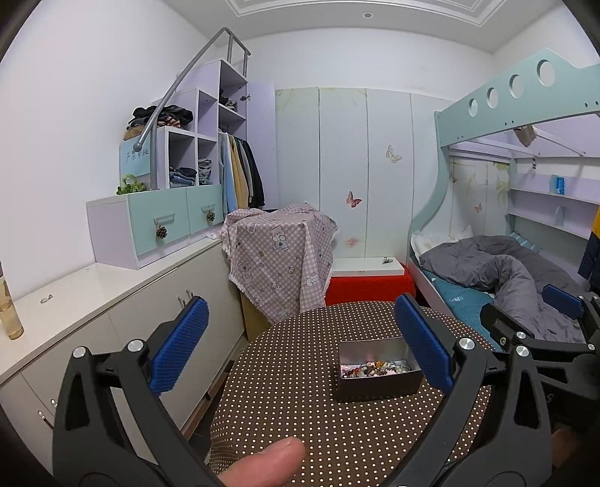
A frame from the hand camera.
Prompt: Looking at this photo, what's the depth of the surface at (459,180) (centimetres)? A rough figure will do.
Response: The surface at (459,180) is at a depth of 168 cm.

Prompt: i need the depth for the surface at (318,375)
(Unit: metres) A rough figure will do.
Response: In camera coordinates, the surface at (318,375) has a depth of 0.37 m.

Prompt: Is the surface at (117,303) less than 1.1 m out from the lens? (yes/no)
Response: Yes

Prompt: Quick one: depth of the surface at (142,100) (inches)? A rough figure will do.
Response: The camera is separated from the surface at (142,100) by 39 in.

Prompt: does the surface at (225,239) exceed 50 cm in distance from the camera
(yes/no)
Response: Yes

